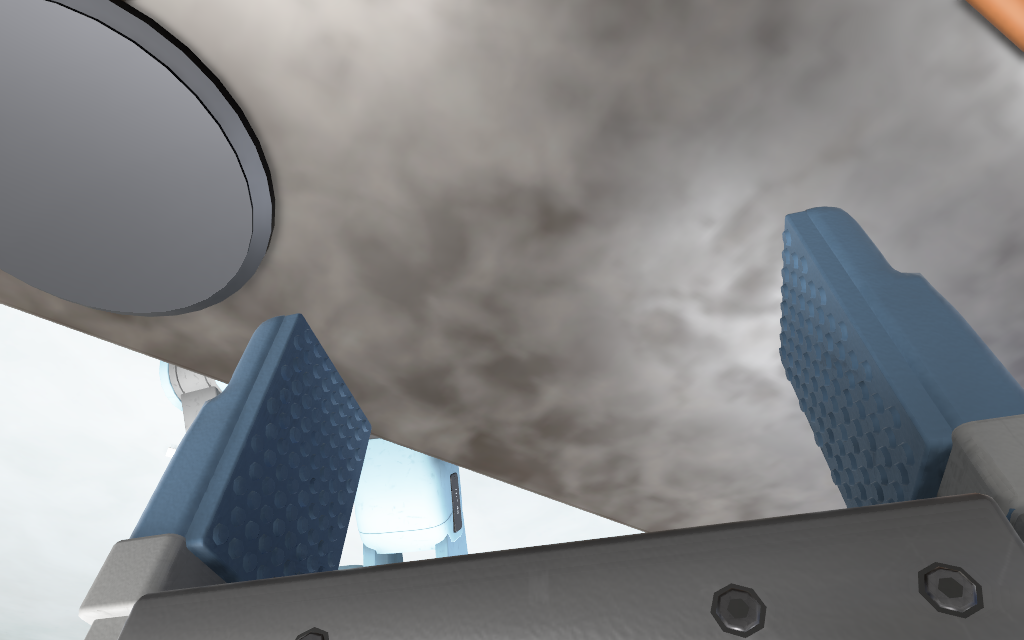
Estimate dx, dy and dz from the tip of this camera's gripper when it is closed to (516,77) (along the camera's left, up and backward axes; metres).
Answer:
(0.005, 0.113, -0.149)

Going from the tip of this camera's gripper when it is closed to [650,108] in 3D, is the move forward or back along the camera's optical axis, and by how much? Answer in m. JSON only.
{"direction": "forward", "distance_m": 0.158}

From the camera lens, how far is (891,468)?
0.084 meters

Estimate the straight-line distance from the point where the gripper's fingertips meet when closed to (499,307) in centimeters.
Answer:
23.8

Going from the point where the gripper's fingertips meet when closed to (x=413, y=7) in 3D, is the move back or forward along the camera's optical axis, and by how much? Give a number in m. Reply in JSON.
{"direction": "forward", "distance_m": 0.130}

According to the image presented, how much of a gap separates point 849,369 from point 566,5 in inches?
8.67

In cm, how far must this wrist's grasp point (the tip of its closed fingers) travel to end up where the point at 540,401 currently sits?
29.6

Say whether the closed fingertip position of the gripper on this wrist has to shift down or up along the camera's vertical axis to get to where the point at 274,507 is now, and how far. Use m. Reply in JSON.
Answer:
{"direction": "down", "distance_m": 0.029}

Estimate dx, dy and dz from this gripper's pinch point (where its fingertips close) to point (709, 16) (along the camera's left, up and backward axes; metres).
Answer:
(-0.076, 0.132, -0.131)

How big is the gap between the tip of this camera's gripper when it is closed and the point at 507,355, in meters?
0.264

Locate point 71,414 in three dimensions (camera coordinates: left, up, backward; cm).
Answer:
(134.3, -28.8, -188.5)

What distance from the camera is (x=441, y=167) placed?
1.016ft

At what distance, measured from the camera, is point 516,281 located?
35.6 centimetres

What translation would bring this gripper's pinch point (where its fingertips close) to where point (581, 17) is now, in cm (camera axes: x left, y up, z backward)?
(-2.2, 13.2, -13.2)

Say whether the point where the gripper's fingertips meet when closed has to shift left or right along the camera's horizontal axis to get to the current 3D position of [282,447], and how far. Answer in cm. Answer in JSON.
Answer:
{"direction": "left", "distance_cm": 4.9}

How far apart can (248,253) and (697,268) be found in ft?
0.810

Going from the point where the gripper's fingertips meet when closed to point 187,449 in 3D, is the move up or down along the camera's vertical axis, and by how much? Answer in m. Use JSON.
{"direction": "down", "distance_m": 0.018}

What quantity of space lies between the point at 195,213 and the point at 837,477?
0.312 m

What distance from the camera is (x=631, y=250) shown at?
1.117 ft

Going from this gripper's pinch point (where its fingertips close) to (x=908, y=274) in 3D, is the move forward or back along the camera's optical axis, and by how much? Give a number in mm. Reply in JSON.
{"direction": "back", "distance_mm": 39}
